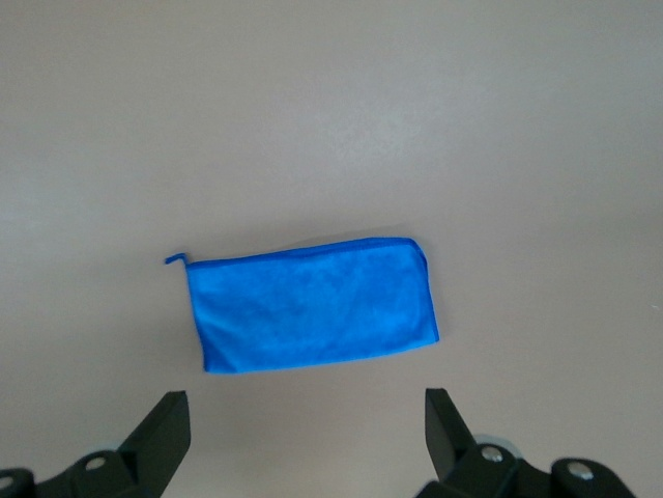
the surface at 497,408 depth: 52.6 centimeters
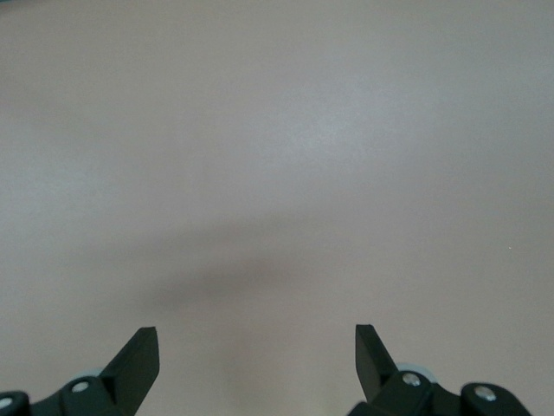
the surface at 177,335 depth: 65.3 centimeters
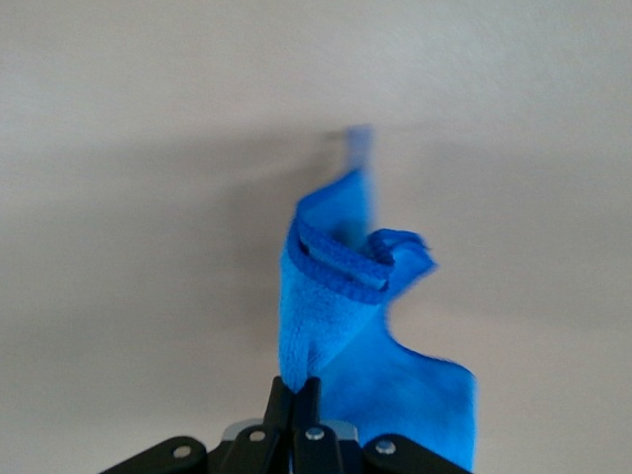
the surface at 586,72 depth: 31.4 centimeters
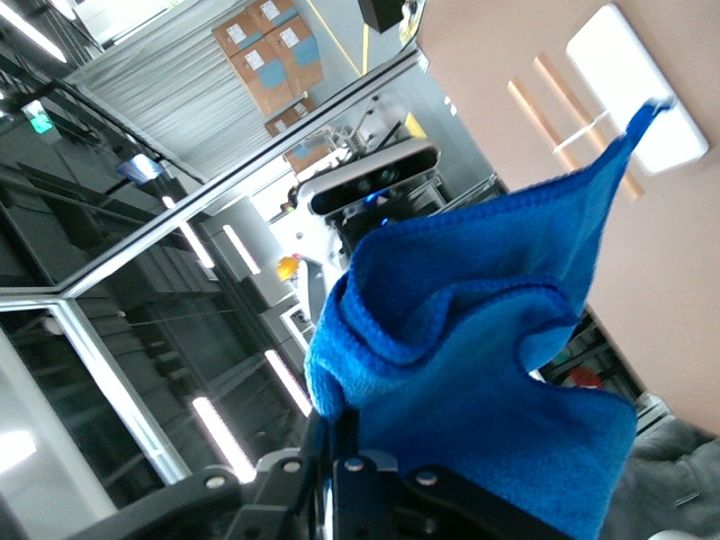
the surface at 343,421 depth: 14.5 centimeters
